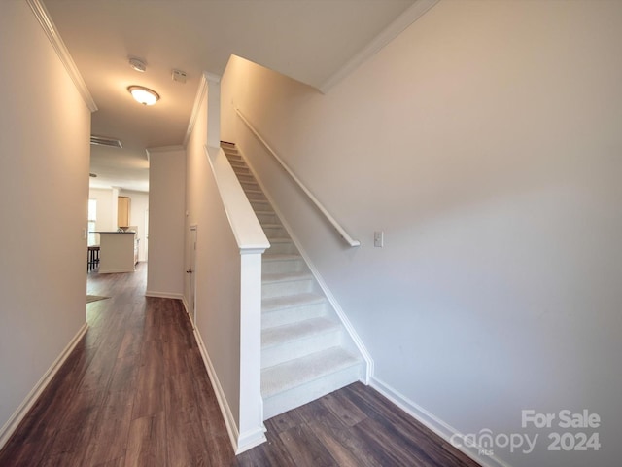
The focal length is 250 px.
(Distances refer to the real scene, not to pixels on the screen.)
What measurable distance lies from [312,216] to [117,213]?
9.54 m

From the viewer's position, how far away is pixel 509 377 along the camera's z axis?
4.00ft

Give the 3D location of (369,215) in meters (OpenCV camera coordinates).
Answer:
(0.46, -0.14, 1.93)

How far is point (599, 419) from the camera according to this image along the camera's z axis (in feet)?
3.22

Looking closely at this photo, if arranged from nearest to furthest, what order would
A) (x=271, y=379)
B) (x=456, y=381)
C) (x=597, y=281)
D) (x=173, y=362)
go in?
(x=597, y=281) → (x=456, y=381) → (x=271, y=379) → (x=173, y=362)

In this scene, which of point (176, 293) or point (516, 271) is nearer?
point (516, 271)

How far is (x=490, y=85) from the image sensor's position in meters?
1.27

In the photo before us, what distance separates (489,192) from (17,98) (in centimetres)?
276

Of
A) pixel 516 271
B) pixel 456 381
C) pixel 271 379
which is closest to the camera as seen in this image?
pixel 516 271

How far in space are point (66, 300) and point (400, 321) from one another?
9.93 feet

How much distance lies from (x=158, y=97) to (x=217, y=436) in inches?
129

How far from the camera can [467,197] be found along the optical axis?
136cm

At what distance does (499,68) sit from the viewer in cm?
123

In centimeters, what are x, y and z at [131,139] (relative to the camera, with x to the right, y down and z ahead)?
(-305, -160, 425)

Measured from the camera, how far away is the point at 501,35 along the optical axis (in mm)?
1223

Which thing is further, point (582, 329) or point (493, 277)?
point (493, 277)

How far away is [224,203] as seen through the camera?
1.71 meters

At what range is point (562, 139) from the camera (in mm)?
1050

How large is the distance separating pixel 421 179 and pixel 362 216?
0.55 m

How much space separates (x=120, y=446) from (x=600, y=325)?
7.78 ft

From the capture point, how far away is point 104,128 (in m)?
3.76

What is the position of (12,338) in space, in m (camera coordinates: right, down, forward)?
(-1.80, 0.63, 1.50)
